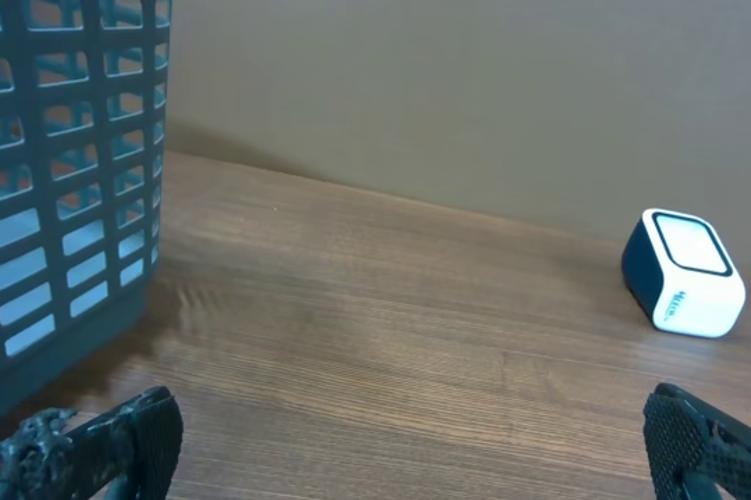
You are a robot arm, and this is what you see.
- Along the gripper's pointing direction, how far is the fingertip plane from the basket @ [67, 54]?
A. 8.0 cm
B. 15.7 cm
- B.
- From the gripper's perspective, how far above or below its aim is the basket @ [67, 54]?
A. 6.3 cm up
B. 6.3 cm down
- A.
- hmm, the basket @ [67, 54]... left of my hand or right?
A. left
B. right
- A.
